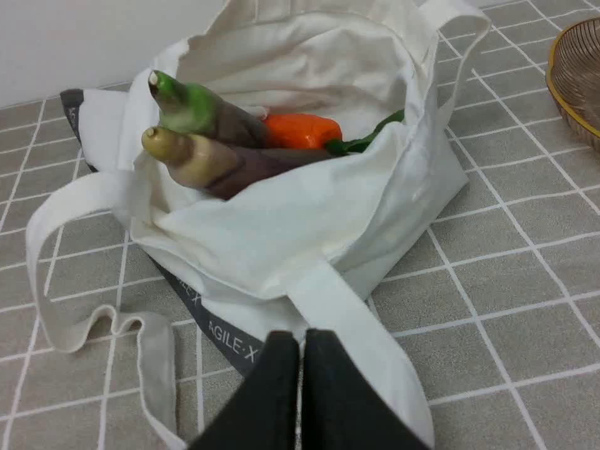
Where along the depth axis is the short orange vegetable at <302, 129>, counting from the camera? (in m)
0.38 m

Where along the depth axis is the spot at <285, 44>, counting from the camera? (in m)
0.36 m

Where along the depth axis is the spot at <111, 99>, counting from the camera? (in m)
0.36 m

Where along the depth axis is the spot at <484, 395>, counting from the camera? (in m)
0.25 m

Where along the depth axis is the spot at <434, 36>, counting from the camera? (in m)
0.31 m

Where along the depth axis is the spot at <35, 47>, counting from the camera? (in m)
0.51 m

